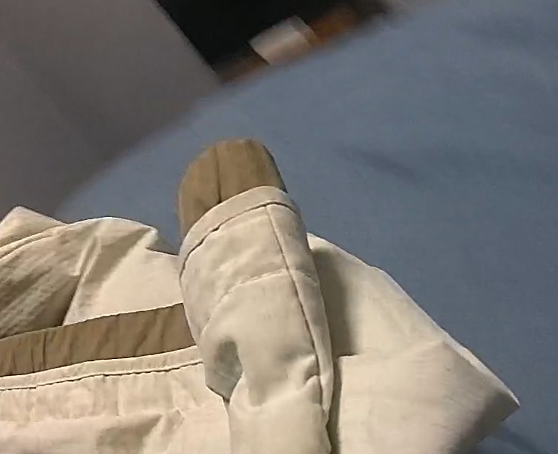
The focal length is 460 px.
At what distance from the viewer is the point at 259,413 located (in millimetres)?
95

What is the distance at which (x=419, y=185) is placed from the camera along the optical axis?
1.193ft

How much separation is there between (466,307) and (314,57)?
74.7cm

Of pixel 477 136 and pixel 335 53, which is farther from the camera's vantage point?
pixel 335 53

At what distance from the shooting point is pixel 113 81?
217.1 cm

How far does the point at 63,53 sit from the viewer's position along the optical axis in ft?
6.96

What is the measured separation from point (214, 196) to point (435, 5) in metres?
0.73

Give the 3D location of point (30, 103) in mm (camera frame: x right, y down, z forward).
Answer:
(-1293, -697, 2096)

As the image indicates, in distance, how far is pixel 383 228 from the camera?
0.35m

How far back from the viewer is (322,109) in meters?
0.62

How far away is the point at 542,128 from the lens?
0.996 ft

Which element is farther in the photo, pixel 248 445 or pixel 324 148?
pixel 324 148

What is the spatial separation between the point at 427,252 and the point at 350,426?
0.24m

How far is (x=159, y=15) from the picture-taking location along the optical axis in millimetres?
1867

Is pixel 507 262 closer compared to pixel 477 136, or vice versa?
pixel 507 262

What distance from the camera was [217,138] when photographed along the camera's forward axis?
0.82 m

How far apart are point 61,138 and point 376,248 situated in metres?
2.28

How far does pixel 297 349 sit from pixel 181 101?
7.200ft

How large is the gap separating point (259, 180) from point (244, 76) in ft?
6.31

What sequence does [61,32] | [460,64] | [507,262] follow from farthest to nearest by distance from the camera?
1. [61,32]
2. [460,64]
3. [507,262]

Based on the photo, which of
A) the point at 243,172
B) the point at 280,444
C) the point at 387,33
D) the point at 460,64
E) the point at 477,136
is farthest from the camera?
the point at 387,33

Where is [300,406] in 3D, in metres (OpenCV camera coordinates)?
(0.004, 0.038, 0.092)

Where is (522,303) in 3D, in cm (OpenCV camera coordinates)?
(13.6, 3.8, 22.8)
